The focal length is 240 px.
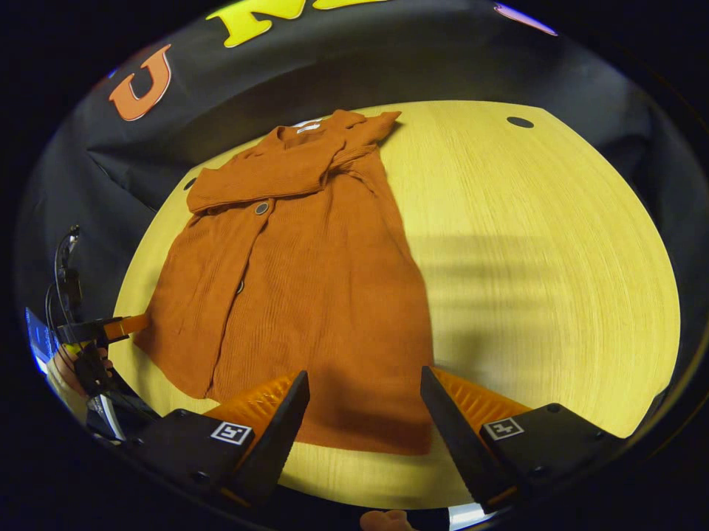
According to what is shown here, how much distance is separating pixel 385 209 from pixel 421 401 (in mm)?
215

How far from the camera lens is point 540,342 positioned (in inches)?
5.51

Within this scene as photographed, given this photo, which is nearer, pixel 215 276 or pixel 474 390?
pixel 474 390

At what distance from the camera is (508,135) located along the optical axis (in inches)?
10.74

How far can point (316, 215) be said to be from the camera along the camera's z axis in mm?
280

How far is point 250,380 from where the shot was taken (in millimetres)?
192

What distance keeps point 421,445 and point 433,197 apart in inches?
10.96

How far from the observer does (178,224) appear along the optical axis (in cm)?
43.3

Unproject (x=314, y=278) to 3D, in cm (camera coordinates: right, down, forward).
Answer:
(-4.0, 1.4, 23.3)

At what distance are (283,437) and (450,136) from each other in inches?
17.37

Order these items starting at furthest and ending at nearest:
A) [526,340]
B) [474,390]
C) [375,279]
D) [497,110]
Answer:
[497,110] → [375,279] → [526,340] → [474,390]

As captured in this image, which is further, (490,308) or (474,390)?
(490,308)

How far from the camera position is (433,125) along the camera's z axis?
1.103 feet

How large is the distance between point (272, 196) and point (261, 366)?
25.4 centimetres

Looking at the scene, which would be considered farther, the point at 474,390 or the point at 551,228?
the point at 551,228

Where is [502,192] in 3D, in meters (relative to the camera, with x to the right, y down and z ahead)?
(0.171, -0.099, 0.224)

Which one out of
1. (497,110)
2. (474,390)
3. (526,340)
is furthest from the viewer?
(497,110)

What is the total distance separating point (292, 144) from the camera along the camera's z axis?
44.1 cm

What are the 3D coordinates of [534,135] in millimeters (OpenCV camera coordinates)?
(306, -261, 257)

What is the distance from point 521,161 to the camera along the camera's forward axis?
0.24 metres

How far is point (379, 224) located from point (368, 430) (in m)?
0.22

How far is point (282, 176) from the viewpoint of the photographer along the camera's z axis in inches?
12.61

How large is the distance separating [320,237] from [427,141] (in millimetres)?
248
